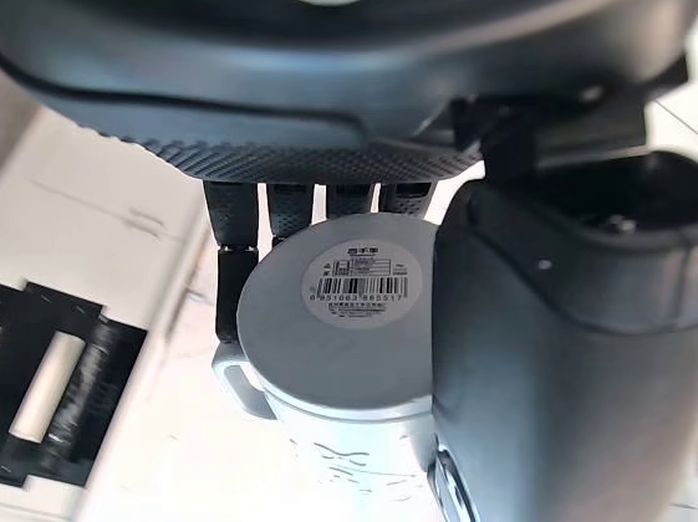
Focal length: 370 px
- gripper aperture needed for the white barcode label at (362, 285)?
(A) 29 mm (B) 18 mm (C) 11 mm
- A
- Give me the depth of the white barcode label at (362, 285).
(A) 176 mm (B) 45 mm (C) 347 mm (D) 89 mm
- D
